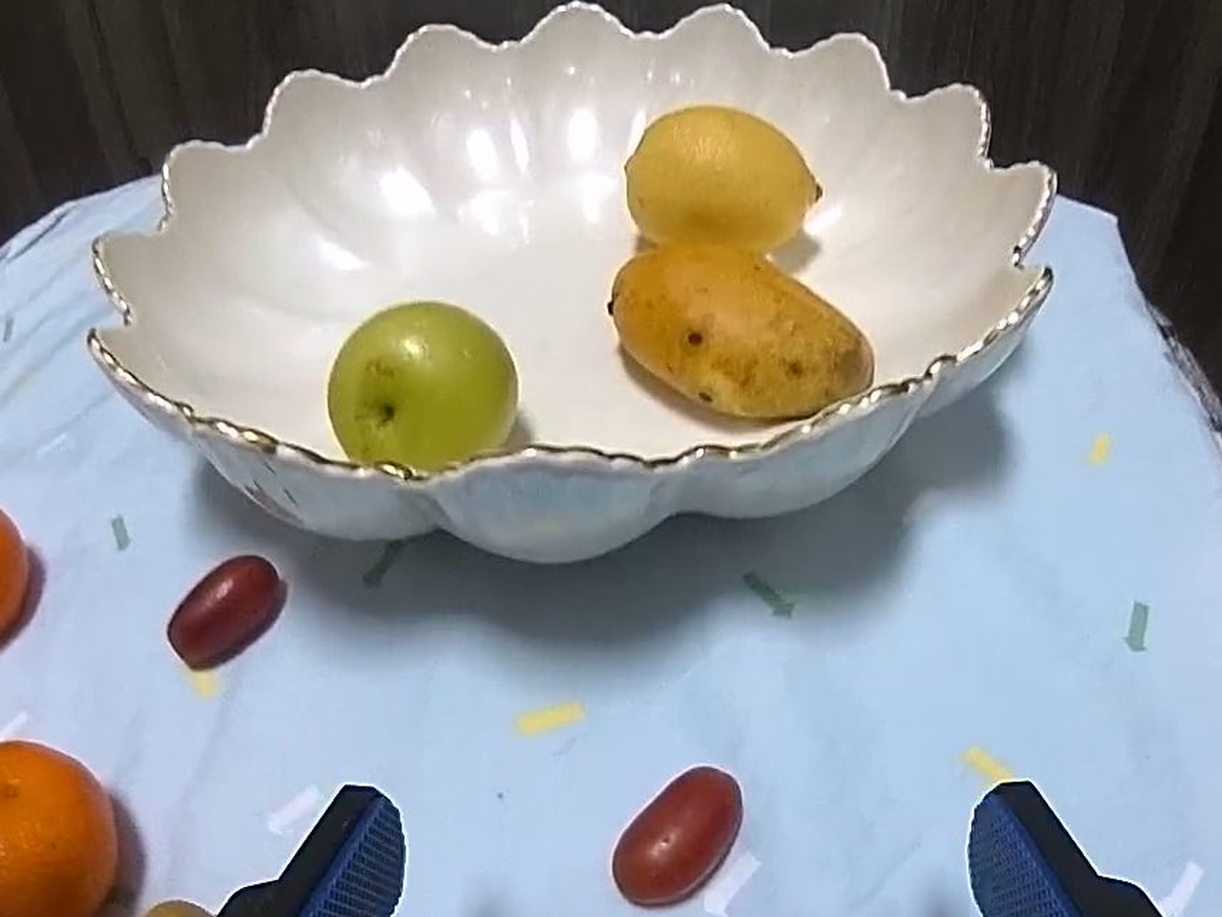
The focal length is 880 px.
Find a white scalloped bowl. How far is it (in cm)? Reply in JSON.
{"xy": [462, 177], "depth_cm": 32.2}
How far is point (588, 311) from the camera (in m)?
0.28
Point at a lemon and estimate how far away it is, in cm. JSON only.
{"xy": [708, 177], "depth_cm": 25.9}
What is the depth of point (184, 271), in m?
0.24
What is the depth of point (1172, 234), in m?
0.53
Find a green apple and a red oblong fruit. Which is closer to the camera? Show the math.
Green apple: at (423, 382), depth ≈ 19.8 cm
Red oblong fruit: at (668, 852), depth ≈ 15.9 cm
Comparison: 15.9 < 19.8
Answer: red oblong fruit
